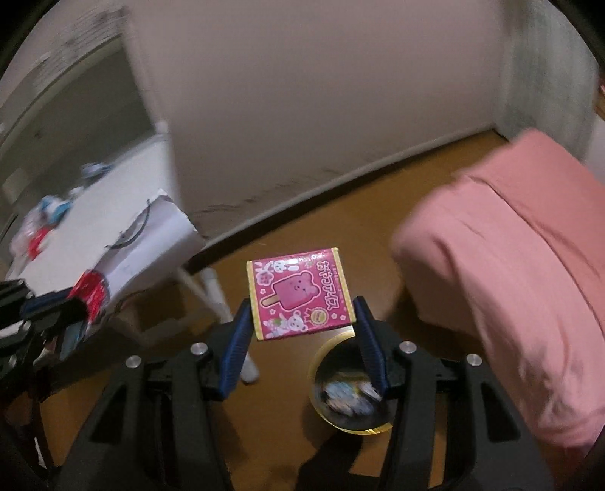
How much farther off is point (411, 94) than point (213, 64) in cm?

42.9cm

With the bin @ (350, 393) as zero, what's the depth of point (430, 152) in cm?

80.1cm

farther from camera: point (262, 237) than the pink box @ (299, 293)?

Yes

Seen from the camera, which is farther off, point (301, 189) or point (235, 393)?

Point (301, 189)

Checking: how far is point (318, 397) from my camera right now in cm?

51.4cm

